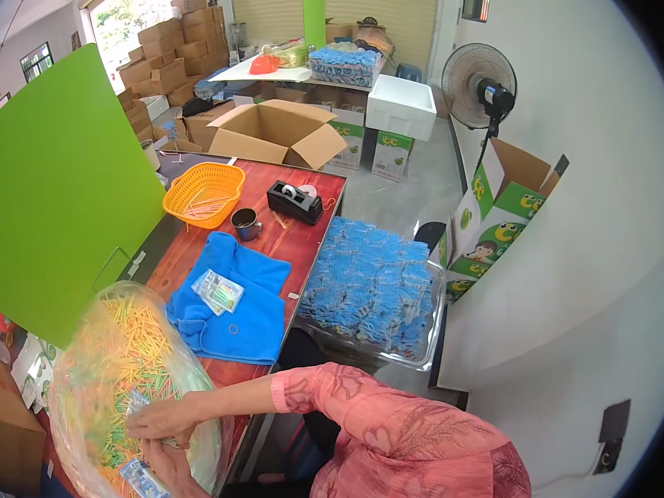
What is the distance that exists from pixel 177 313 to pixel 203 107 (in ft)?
5.663

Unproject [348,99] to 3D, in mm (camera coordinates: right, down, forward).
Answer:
(143, -1065, 1621)

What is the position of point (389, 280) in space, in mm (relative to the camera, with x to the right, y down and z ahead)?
(158, 86, 687)

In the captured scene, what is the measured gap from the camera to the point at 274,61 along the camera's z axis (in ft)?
4.367

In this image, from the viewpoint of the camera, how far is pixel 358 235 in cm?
78.7

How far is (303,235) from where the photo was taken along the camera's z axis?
0.678 m

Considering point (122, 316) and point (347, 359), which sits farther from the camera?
point (347, 359)

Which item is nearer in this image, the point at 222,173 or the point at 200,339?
the point at 200,339

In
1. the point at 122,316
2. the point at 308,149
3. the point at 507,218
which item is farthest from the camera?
the point at 308,149

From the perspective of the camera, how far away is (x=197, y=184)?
71.8 cm

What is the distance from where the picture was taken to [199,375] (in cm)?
40.2

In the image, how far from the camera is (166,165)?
0.824 m

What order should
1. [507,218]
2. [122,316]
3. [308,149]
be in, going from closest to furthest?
1. [122,316]
2. [507,218]
3. [308,149]

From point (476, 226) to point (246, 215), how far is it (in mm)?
706

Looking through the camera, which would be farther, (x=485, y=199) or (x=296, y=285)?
(x=485, y=199)

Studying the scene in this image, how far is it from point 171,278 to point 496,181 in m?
0.940

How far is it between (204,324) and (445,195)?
1.618 meters

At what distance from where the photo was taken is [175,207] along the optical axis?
2.148ft

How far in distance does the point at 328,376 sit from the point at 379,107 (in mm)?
1484

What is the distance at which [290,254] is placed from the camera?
2.096 feet

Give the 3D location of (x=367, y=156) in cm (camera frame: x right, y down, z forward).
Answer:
(24.7, -61.6, 163.3)

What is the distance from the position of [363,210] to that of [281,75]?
3.390ft

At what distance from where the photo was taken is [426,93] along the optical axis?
1453 mm
